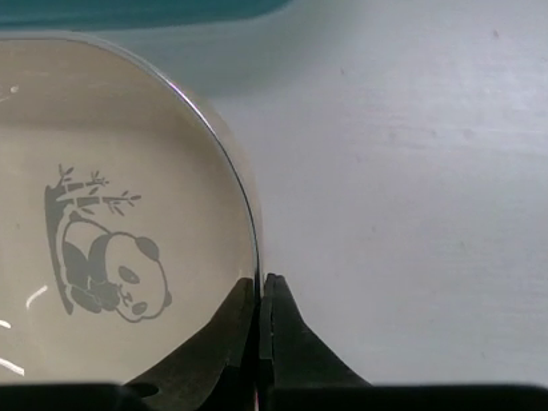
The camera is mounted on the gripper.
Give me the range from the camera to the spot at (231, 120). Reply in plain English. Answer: The camera is separated from the spot at (231, 120) by 32 centimeters.
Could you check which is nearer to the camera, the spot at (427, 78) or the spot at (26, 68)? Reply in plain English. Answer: Comparing the spot at (427, 78) with the spot at (26, 68), the nearer to the camera is the spot at (26, 68).
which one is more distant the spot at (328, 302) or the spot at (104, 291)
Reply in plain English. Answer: For the spot at (328, 302) versus the spot at (104, 291), the deeper object is the spot at (328, 302).
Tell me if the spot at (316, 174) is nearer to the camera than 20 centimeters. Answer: no
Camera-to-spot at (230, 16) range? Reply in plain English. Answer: In camera coordinates, the spot at (230, 16) has a depth of 33 centimeters.
